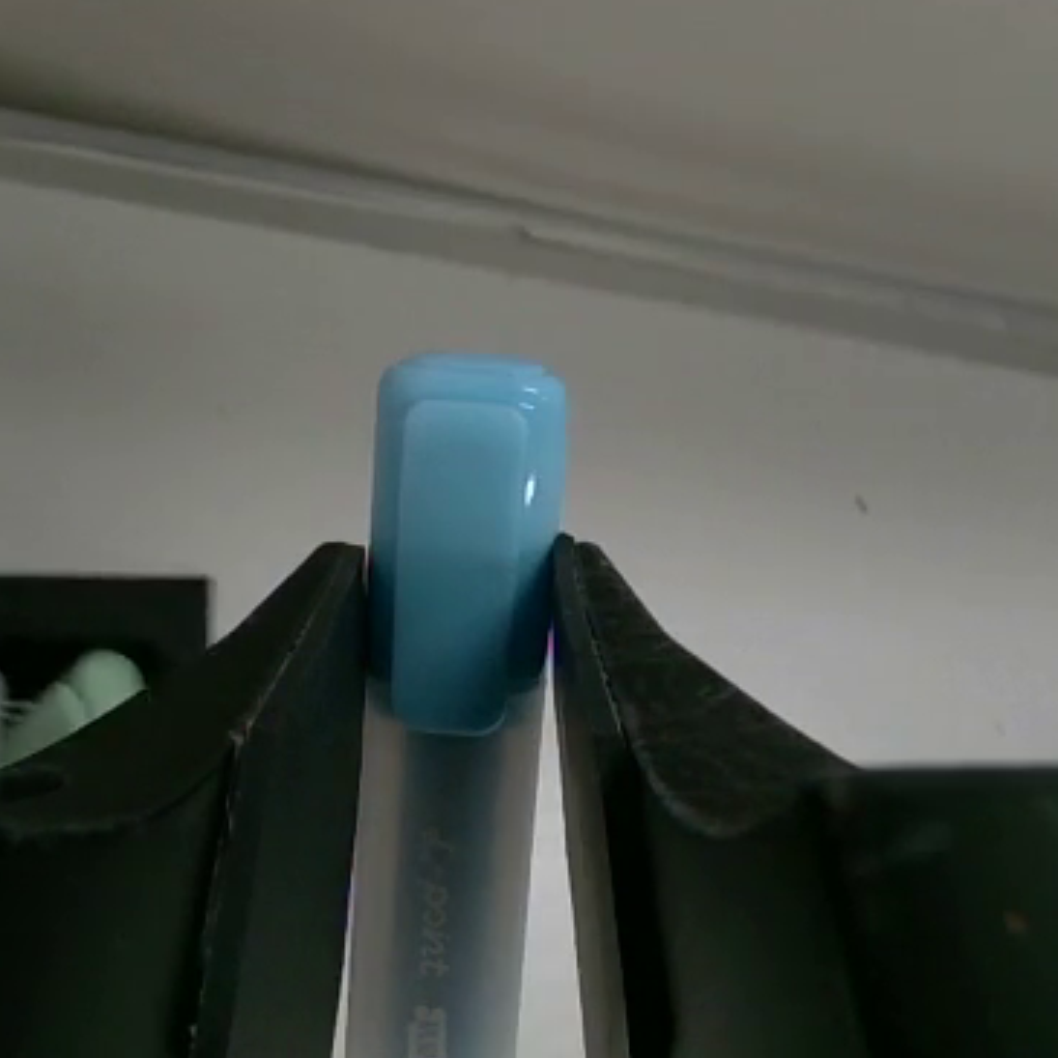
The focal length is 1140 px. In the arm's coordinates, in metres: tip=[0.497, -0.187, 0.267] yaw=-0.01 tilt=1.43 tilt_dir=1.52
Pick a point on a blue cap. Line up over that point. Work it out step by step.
Blue cap: pixel (473, 424)
Going straight down, the gripper lands at: (459, 563)
Offset right in the image: about -0.005 m
Offset up in the image: about 0.006 m
Image right, in the arm's axes = (cos(yaw), sin(yaw)) = (cos(-0.01), sin(-0.01)) = (1.000, -0.010)
Image up, in the arm's axes = (-sin(yaw), cos(yaw)) = (0.010, 1.000)
Move = offset right * image right + offset up * image up = -0.005 * (1.000, -0.010) + 0.006 * (0.010, 1.000) = (-0.005, 0.006) m
New position = tip + move = (0.497, -0.187) + (-0.005, 0.006) = (0.492, -0.181) m
Distance to move = sqrt((-0.005)^2 + 0.006^2) = 0.008 m
Lined up already (within 0.02 m)? 0.008 < 0.02, so yes
